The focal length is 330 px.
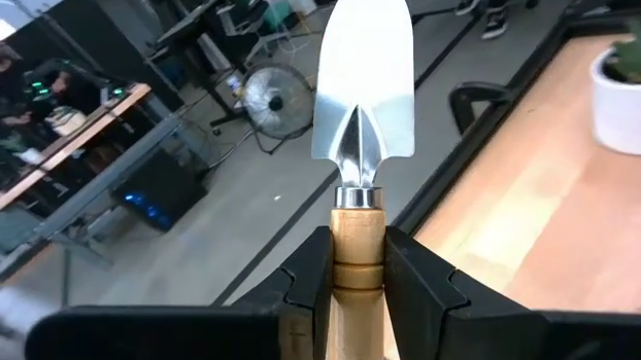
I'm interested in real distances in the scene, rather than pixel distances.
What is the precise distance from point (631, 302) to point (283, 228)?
66.06 inches

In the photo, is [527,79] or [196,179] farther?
[196,179]

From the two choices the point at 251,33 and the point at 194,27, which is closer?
the point at 194,27

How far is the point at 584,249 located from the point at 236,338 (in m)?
0.316

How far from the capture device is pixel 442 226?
0.340 m

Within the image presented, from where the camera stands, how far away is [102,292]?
7.617 feet

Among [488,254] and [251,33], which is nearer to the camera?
[488,254]

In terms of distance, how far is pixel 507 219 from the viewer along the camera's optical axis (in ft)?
1.016

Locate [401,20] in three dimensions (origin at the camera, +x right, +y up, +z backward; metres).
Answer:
(0.021, 0.043, -0.088)

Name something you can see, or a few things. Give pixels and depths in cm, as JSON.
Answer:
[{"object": "trowel", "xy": [360, 129], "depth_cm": 9.5}]

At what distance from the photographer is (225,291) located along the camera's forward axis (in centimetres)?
172.8

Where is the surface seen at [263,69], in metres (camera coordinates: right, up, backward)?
(-0.381, 0.736, -2.226)

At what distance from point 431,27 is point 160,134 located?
2259 millimetres

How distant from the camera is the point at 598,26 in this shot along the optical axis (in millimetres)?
411

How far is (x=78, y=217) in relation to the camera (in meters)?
2.437

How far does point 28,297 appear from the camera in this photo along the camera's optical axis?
2871 mm

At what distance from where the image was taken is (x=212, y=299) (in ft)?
5.669

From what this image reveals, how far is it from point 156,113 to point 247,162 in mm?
781
